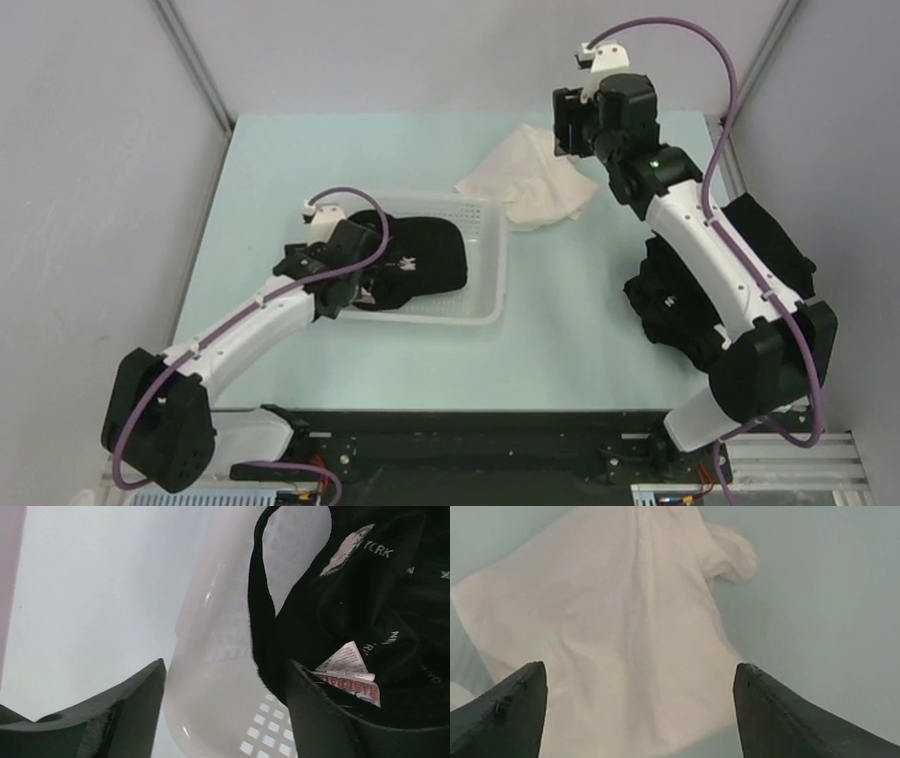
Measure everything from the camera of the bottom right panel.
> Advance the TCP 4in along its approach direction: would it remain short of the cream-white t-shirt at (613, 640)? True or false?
true
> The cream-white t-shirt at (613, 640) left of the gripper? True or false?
true
